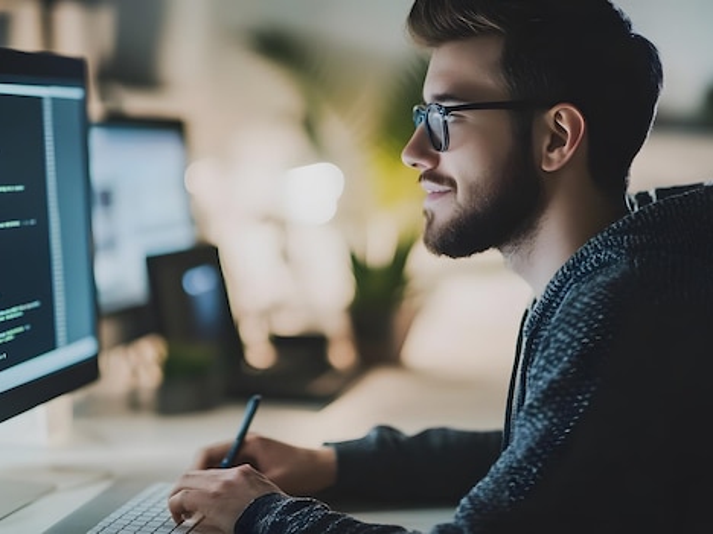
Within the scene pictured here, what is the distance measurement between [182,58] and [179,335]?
1.03 metres

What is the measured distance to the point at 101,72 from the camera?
2.67 m

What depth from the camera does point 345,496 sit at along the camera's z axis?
1387mm

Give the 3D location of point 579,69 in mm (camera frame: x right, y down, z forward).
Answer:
(256, -227, 1254)

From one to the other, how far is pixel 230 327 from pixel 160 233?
26 centimetres

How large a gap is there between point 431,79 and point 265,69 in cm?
138

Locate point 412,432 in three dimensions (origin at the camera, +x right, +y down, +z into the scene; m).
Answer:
(0.09, 0.26, 1.73)

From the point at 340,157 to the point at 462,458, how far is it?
1.31 meters

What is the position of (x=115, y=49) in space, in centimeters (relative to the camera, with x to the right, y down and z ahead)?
(-60, -54, 270)

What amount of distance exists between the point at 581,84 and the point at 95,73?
1.70 m

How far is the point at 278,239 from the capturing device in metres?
2.63

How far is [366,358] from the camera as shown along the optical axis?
2230 millimetres

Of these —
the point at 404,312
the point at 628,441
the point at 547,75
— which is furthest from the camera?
the point at 404,312

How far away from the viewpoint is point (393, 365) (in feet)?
7.34

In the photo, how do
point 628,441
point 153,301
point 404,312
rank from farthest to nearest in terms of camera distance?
point 404,312 > point 153,301 > point 628,441

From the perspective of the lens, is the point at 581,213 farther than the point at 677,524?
Yes

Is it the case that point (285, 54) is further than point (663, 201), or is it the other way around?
point (285, 54)

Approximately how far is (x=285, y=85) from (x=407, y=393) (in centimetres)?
96

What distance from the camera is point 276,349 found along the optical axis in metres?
2.17

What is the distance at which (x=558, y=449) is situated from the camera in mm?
956

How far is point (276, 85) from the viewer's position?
2.66m

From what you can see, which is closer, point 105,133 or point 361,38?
point 105,133

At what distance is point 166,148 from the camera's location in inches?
85.6
